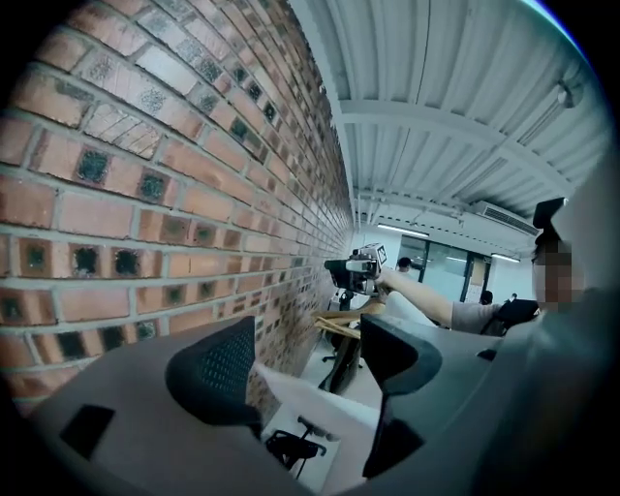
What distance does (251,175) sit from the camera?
1.092 ft

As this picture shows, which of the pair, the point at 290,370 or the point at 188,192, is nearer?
the point at 188,192

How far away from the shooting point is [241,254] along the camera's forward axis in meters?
0.36

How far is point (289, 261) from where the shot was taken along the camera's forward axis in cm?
63.6

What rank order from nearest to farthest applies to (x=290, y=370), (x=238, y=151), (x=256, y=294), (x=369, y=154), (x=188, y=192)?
1. (x=188, y=192)
2. (x=238, y=151)
3. (x=256, y=294)
4. (x=290, y=370)
5. (x=369, y=154)

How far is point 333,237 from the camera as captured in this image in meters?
1.50

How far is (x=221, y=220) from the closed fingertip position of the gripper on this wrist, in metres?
0.29

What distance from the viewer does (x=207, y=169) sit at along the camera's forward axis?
0.743 ft

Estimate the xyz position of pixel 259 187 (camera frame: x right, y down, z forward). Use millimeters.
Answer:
(-137, -160, 369)

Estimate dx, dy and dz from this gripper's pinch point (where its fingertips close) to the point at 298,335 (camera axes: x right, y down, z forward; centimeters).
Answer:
(-9.2, 64.8, 93.1)

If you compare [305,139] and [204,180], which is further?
[305,139]

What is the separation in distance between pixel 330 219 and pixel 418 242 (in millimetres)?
3846

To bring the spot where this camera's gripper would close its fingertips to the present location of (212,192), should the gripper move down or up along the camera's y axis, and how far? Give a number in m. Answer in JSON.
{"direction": "up", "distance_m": 0.162}

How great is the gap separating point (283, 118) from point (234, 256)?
437 millimetres

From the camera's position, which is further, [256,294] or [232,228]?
[256,294]

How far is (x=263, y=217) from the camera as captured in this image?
1.363 feet

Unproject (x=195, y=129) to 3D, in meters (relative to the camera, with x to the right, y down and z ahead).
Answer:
(-0.199, -0.205, 0.174)

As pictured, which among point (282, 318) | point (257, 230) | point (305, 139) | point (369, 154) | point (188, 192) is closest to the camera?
point (188, 192)

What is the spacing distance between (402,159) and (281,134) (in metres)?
1.80

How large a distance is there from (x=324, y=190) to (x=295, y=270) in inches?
20.66

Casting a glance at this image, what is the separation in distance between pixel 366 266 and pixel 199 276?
0.41 m

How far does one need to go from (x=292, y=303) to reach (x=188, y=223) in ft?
2.21

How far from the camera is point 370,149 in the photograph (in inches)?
59.07

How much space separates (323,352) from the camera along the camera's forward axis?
2.02 m

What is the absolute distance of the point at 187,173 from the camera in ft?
0.64

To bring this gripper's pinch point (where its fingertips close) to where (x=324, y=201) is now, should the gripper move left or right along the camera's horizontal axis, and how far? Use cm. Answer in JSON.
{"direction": "right", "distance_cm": 8.5}

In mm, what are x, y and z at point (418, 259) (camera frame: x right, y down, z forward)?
(3114, 367, 3640)
